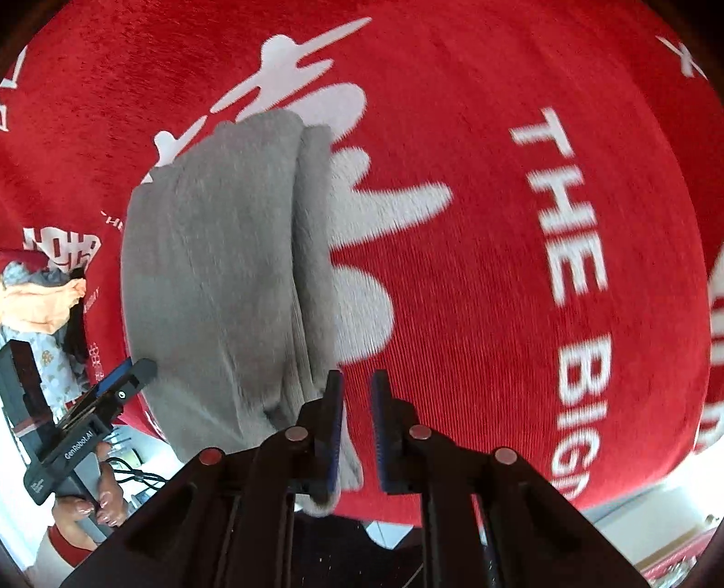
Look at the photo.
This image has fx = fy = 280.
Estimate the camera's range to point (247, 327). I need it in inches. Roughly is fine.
5

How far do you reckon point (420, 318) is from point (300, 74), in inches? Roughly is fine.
9

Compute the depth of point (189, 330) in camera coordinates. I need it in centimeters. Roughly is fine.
16

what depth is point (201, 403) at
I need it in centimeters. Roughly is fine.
16

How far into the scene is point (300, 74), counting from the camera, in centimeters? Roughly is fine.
19

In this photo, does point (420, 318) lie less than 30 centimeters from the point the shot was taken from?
yes

